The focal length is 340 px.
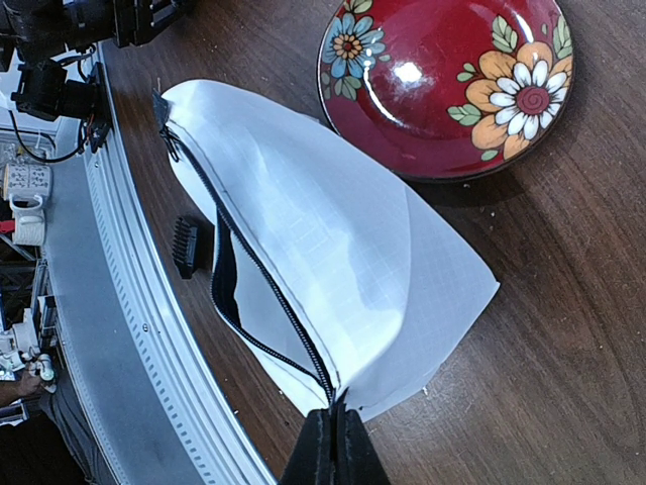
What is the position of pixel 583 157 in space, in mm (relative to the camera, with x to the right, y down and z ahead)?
(137, -44, 144)

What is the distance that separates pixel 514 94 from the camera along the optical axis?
0.512 ft

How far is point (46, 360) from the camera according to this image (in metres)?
0.730

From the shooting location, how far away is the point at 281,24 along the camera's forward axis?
0.251m

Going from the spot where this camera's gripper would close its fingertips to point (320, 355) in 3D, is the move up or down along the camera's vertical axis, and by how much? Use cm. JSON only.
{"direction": "up", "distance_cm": 1.7}

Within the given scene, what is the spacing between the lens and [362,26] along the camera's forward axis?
200 mm

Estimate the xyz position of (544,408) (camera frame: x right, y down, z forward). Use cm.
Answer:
(12.5, 9.7, 15.4)

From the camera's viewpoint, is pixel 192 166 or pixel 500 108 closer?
pixel 192 166

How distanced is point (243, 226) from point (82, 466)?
3.524 ft

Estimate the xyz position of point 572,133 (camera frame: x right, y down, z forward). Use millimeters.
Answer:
(132, -57, 147)

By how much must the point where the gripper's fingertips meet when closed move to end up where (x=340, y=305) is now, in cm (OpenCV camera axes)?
(0.2, -3.3, 1.7)

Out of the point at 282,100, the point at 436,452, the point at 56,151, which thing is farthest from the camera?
the point at 56,151

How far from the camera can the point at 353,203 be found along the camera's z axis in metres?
0.119

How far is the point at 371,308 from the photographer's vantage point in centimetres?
10.7

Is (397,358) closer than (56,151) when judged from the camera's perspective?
Yes

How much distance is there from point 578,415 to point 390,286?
15.4 cm

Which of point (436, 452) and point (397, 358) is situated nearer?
point (397, 358)

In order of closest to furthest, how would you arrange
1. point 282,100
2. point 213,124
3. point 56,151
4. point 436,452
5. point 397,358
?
point 397,358 → point 213,124 → point 436,452 → point 282,100 → point 56,151

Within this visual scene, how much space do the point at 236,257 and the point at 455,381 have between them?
146 mm

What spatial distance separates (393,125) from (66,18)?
351 mm

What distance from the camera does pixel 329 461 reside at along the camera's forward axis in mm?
67

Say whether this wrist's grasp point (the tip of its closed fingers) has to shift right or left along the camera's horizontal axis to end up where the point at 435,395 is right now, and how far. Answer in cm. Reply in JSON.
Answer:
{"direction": "right", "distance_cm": 6.5}

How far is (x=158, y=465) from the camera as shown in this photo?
1.251 feet

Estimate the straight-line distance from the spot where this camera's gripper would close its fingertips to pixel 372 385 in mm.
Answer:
18

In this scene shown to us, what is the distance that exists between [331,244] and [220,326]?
0.708ft

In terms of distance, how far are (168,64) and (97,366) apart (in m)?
0.495

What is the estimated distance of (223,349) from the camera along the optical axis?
29.0 centimetres
